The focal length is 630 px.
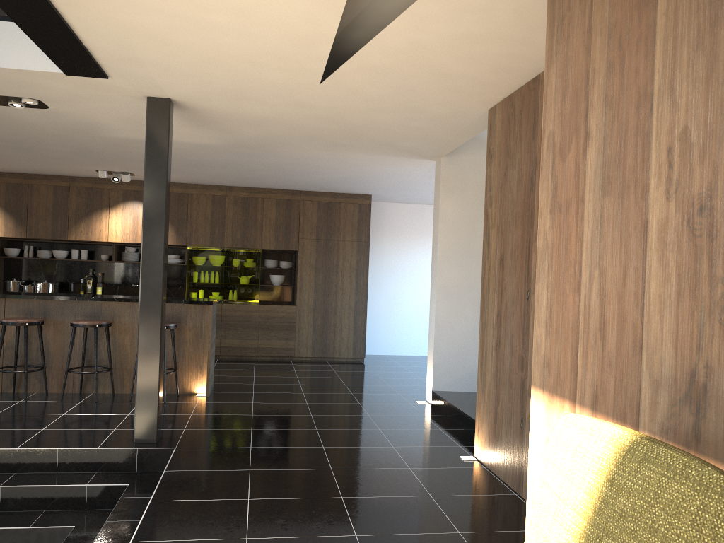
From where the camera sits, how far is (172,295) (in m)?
10.4

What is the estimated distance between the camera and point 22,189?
926 centimetres

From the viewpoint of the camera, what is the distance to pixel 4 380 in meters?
6.57

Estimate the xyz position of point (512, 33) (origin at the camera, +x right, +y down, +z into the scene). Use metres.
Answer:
(0.80, -1.32, 3.35)

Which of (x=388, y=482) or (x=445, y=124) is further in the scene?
(x=445, y=124)

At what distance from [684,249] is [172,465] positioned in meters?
3.86

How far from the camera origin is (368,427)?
224 inches

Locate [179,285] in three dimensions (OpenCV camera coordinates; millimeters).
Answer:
(-3024, 98, 10413)

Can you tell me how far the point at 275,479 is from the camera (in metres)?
4.14

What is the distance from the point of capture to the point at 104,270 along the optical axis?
10.2 m

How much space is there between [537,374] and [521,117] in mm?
2669

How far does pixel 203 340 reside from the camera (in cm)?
690

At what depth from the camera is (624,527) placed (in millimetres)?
1036

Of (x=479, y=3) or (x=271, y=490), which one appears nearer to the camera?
(x=479, y=3)

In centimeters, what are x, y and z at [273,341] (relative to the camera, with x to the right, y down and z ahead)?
(-139, 97, 988)

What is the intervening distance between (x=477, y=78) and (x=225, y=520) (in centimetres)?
312

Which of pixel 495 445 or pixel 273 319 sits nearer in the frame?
pixel 495 445

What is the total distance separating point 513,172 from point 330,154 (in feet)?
9.83

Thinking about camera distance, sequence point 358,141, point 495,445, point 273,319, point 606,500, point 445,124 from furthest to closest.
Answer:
point 273,319 > point 358,141 > point 445,124 > point 495,445 > point 606,500

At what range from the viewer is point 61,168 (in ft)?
28.5

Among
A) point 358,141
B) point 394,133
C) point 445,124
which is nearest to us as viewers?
point 445,124

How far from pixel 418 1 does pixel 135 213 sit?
7.50 meters

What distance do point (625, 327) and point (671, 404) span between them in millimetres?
237
